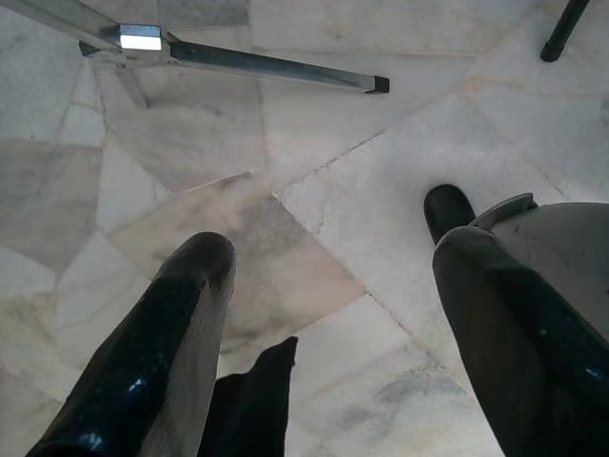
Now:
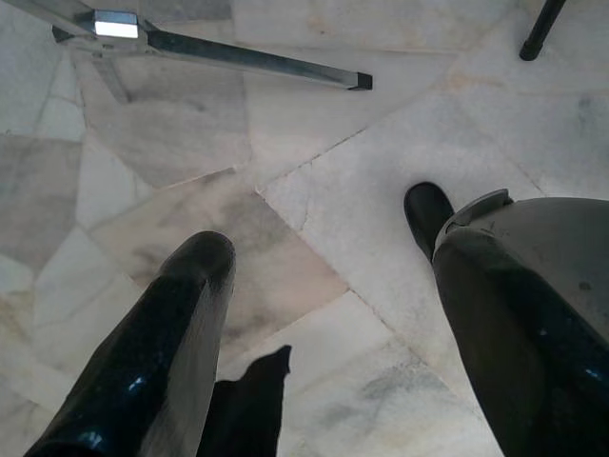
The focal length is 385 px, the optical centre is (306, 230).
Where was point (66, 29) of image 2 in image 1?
[92, 44]
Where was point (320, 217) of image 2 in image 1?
[336, 221]
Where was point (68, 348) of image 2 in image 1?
[90, 349]
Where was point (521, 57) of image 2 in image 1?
[542, 58]
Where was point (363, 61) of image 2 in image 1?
[379, 65]
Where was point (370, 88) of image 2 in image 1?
[387, 91]
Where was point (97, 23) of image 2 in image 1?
[122, 37]
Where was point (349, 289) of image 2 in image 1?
[366, 293]
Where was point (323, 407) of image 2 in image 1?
[339, 409]
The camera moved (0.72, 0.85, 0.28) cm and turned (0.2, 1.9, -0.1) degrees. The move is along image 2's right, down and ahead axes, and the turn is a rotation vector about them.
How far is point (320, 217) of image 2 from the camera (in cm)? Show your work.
Match in image 1: (336, 221)
Lens distortion: small
Without the rotation = (336, 221) rotated by (-0.2, -1.9, 0.1) degrees = (323, 222)
Shift in y = 222 − 217 = 5 px, too small to triangulate
Estimated depth ≈ 63.4 cm
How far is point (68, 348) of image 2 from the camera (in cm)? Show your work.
Match in image 1: (90, 349)
Lens distortion: small
Without the rotation = (90, 349) rotated by (-0.2, -1.9, 0.1) degrees = (72, 352)
Shift in x = 72 − 68 = 4 px, too small to triangulate
Estimated depth ≈ 78.2 cm
